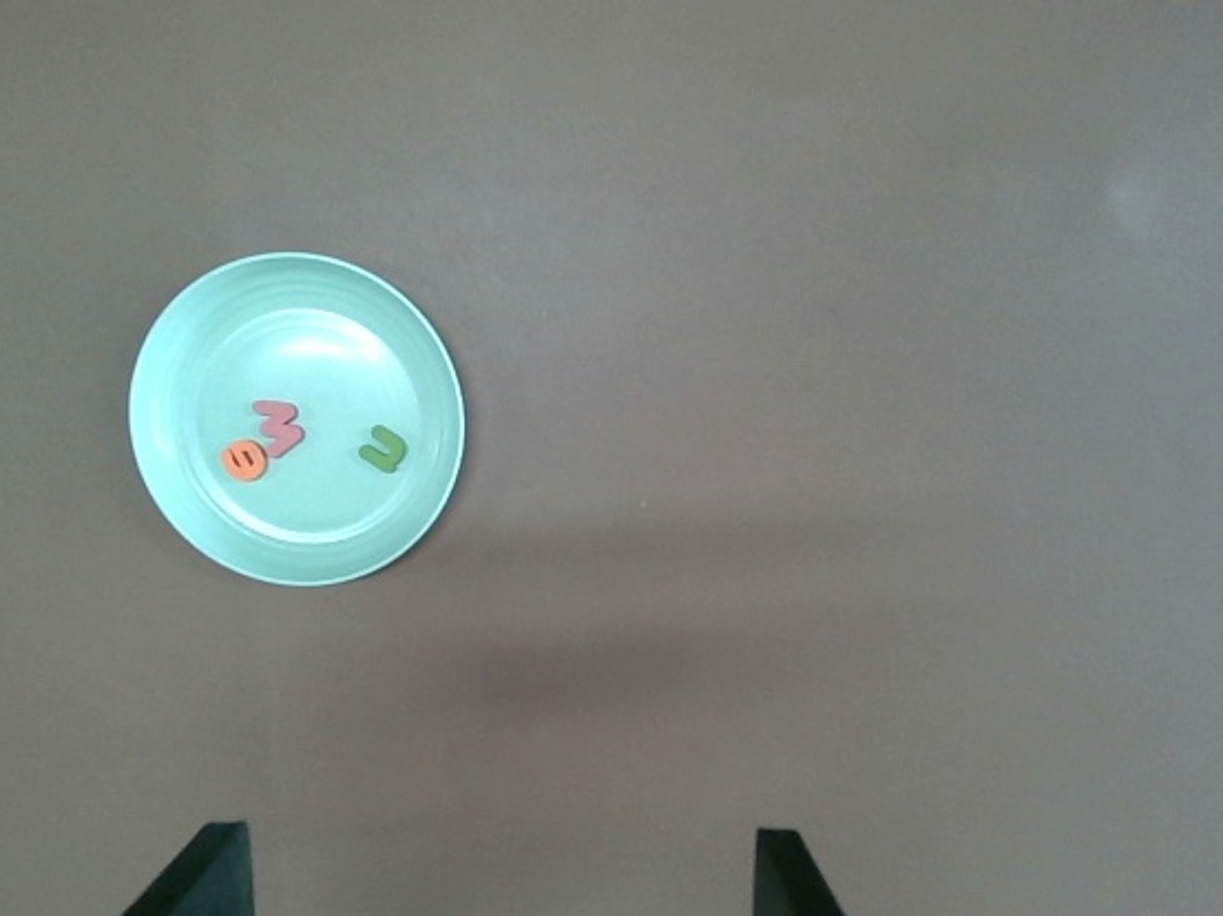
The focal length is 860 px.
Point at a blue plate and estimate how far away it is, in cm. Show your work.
Pixel: (293, 392)
Opposite edges: (131, 419), (463, 419)
Size in pixels = 463 − 131 = 332 px
True size ≈ 19.7 cm
Depth = focal length × true size ÷ size in pixels = 860 × 19.7 ÷ 332 = 51.0 cm
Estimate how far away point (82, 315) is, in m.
0.520
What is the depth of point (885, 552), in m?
0.560
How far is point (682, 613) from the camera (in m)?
0.564
